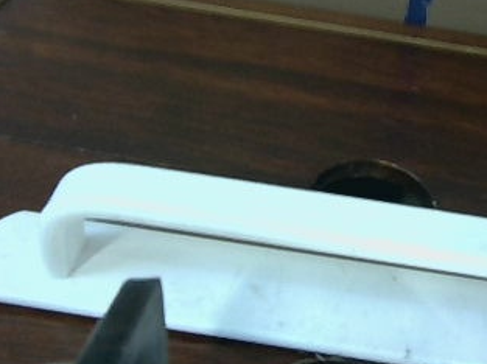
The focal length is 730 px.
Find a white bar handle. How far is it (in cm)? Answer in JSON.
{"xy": [364, 235], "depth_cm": 17.2}
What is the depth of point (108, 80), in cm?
26.8
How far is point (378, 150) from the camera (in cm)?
25.2
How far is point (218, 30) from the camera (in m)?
0.305
